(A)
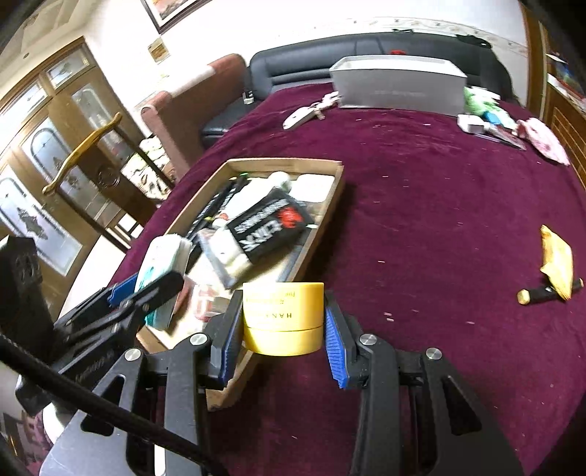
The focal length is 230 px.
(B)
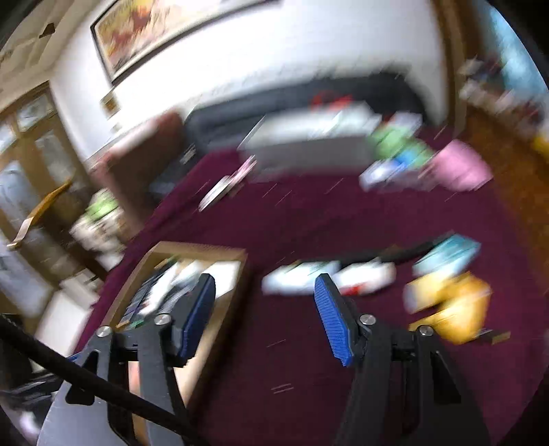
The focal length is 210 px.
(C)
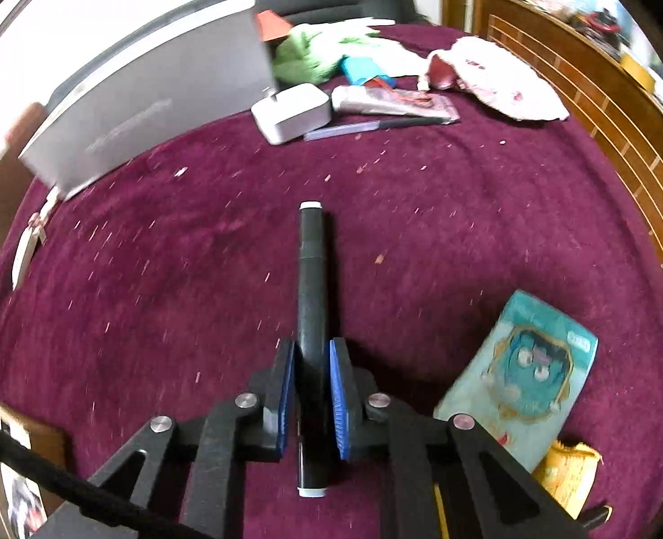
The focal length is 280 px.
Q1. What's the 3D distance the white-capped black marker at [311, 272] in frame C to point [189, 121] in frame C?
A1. 19.6 cm

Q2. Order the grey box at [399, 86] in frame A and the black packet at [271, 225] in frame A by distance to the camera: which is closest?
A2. the black packet

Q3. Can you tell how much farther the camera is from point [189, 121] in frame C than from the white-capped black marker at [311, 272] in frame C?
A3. 6.7 cm

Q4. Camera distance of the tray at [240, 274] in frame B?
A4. 29.8 cm

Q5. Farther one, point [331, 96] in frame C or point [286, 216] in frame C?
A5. point [331, 96] in frame C

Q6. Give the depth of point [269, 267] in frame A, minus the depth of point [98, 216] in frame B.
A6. -145.1 cm

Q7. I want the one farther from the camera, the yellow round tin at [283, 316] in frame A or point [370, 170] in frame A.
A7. point [370, 170] in frame A

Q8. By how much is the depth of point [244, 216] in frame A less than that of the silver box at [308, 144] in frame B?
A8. 19.0 cm

